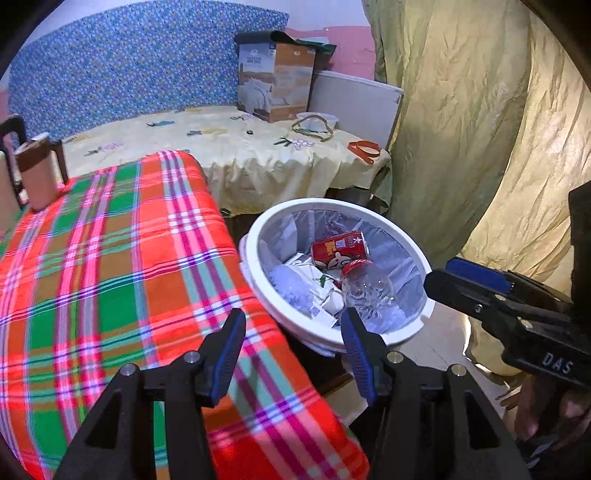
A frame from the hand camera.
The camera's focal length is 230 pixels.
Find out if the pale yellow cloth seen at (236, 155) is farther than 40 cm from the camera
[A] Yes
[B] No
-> [A]
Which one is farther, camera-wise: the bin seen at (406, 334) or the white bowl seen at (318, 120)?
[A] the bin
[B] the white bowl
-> [B]
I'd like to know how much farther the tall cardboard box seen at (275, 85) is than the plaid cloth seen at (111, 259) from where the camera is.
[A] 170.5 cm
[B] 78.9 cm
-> [B]
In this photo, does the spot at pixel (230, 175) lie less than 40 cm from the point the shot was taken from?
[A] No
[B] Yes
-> [A]
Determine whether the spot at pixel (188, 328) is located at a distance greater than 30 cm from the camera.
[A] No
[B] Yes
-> [A]
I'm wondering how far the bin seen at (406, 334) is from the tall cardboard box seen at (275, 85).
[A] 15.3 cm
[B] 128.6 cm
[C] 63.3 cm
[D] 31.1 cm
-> [B]
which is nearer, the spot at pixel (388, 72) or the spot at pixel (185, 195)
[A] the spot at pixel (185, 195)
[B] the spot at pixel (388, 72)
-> [A]
